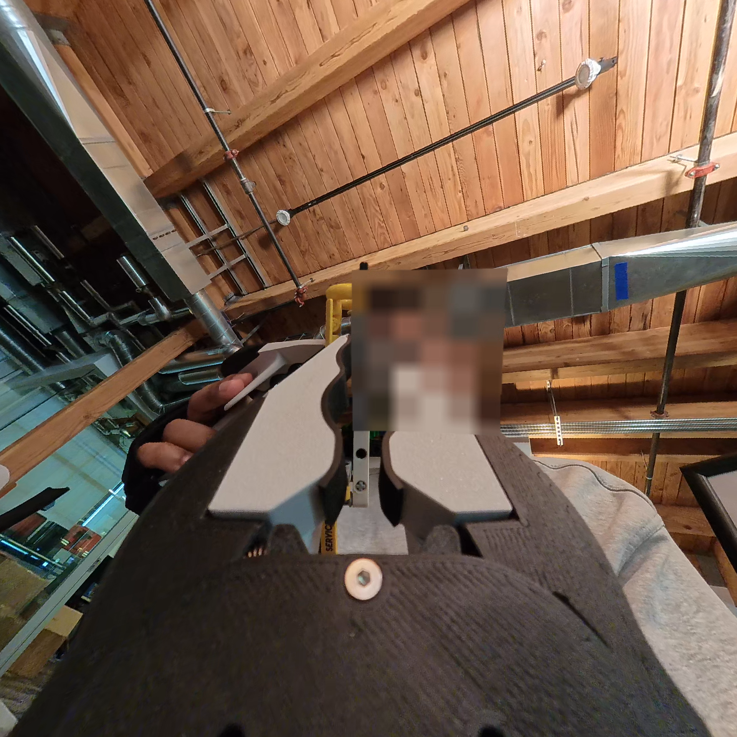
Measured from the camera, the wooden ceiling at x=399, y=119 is 2.14 m away.
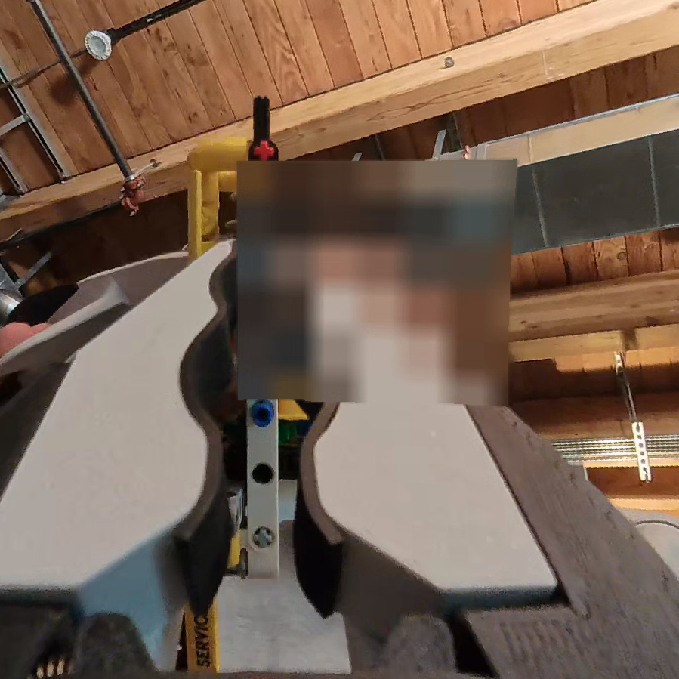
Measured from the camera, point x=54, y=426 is 0.08 m away.
